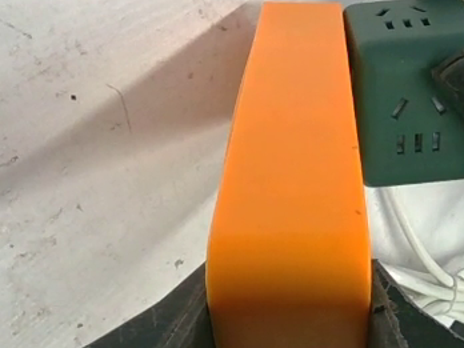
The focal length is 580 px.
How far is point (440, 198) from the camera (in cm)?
39.6
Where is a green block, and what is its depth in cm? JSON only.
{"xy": [420, 146], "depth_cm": 20.4}
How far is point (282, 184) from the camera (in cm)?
12.3
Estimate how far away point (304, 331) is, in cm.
11.2
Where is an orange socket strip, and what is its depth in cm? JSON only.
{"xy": [290, 246], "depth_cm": 10.9}
